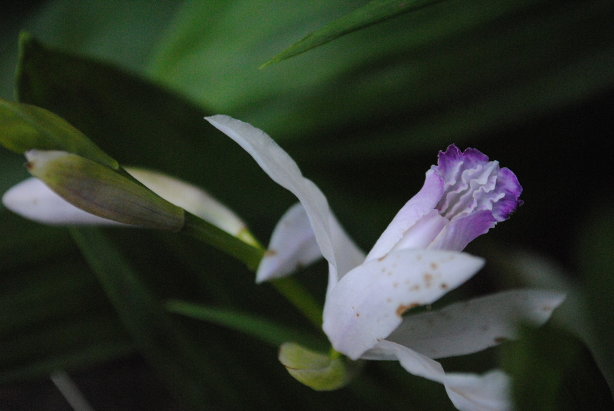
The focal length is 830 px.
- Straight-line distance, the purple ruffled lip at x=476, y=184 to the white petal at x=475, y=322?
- 2.0 cm
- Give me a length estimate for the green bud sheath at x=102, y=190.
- 2.2 cm
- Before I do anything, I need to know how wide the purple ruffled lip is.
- 1.3 cm
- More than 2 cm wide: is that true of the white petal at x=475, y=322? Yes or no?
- No
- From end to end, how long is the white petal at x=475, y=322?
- 2.5 cm
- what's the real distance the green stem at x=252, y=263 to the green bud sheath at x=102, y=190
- 2.7 cm
